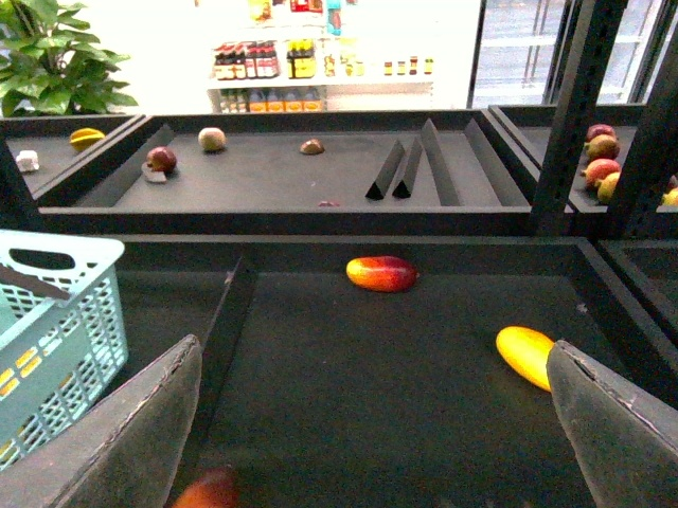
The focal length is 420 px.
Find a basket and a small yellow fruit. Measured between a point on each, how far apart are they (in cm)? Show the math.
Basket: at (61, 346), depth ≈ 45.9 cm
Small yellow fruit: at (523, 346), depth ≈ 58.3 cm
Gap across the image ≈ 56.2 cm
Depth gap = 58.3 − 45.9 = 12.4 cm
Straight-line distance = √(gap across the image² + depth gap²) = √(56.2² + 12.4²) = 57.6 cm
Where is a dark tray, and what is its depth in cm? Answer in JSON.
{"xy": [361, 397], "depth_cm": 57.9}
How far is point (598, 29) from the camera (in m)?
0.587
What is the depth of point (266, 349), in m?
0.652
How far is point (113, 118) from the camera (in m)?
1.507
